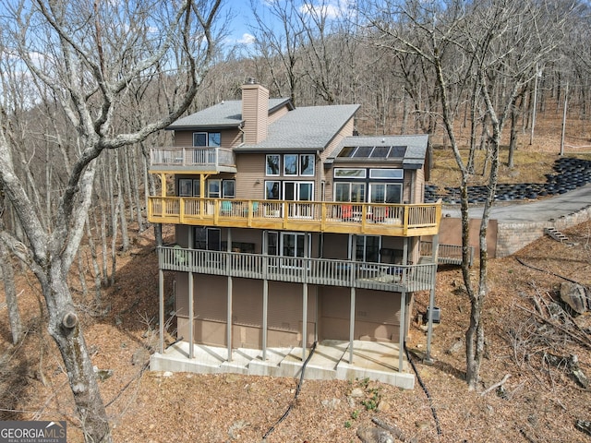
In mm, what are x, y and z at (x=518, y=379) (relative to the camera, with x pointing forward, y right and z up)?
(12648, 7444, -5286)

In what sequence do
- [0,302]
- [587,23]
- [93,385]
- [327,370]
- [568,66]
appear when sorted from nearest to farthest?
[93,385] < [327,370] < [0,302] < [587,23] < [568,66]

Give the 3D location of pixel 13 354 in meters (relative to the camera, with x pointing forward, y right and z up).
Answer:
(17.08, -12.71, -6.01)

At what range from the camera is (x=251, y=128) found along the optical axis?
17.0m

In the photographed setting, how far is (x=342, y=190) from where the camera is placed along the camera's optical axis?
16266 millimetres

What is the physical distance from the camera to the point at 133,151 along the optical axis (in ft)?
97.4

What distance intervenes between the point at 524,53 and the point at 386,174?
6.00 metres

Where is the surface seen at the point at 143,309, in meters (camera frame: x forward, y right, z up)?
(20.17, -8.09, -4.69)

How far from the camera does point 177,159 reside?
16.3m

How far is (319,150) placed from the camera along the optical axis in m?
15.4

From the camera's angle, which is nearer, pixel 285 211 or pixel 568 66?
pixel 285 211

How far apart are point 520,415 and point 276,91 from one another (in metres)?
32.7

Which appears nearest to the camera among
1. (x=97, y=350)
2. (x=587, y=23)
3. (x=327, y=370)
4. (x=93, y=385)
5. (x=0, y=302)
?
(x=93, y=385)

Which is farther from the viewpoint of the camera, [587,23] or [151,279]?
[587,23]

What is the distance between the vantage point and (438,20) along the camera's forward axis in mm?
12734

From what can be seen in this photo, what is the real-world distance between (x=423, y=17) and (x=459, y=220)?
11.2m

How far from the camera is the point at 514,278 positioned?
17.0m

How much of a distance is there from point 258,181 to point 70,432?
11.3 meters

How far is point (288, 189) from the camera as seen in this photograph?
16.5m

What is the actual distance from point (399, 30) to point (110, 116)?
11.7 metres

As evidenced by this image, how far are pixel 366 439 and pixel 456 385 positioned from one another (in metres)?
4.05

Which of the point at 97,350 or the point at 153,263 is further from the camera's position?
the point at 153,263

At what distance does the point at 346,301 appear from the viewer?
16.6m
